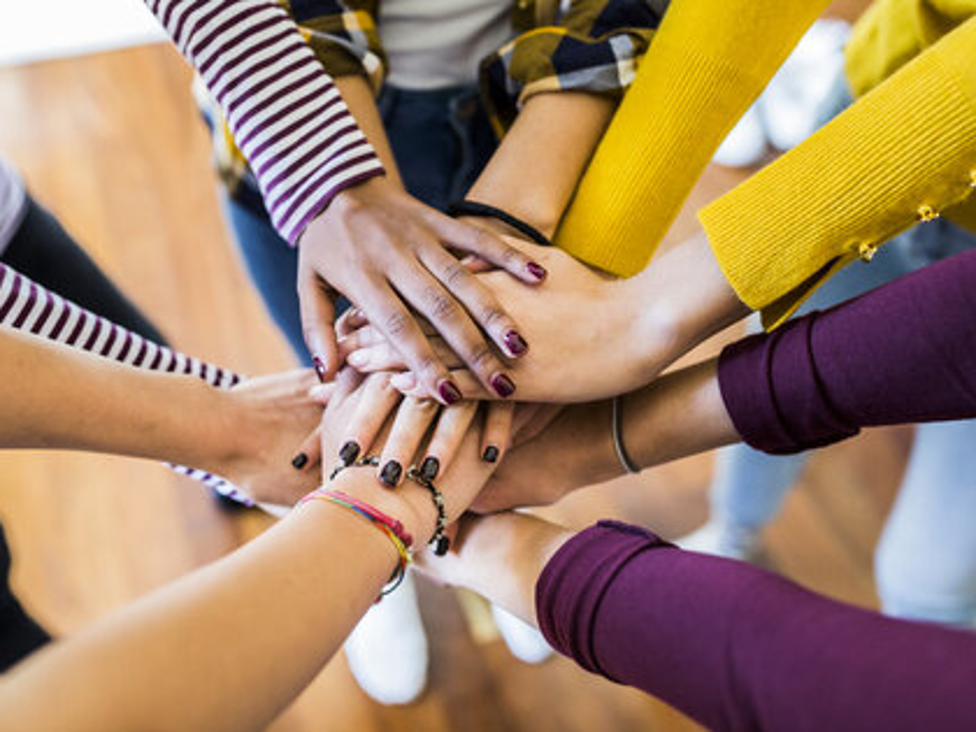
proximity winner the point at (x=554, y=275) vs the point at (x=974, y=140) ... The point at (x=974, y=140)
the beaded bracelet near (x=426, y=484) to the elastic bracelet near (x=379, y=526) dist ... 55 mm
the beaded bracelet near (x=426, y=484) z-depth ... 582 mm
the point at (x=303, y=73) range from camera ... 601 mm
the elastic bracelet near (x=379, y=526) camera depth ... 533 mm
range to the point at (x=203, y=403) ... 594 mm
